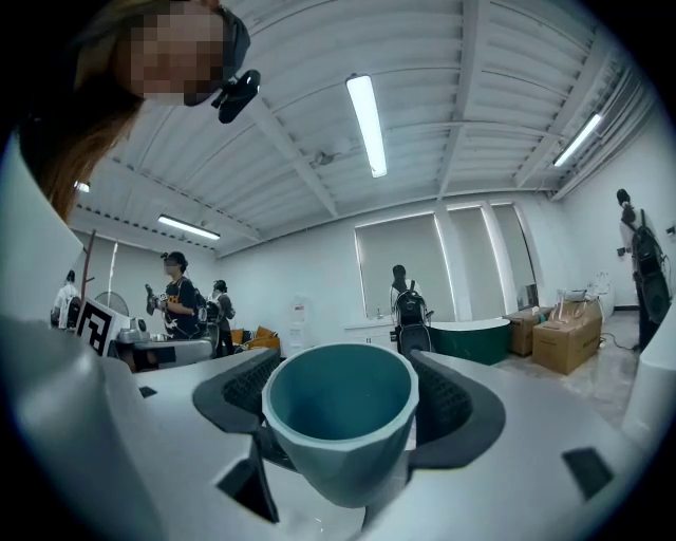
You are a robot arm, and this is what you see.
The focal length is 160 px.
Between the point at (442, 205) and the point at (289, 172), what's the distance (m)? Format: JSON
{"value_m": 2.943}
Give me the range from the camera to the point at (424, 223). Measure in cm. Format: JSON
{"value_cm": 300.9}
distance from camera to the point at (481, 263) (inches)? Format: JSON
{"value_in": 100.1}
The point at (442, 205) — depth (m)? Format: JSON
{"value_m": 2.847}
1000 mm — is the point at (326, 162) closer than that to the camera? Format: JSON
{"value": false}
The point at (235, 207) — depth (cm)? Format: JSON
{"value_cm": 264.6}
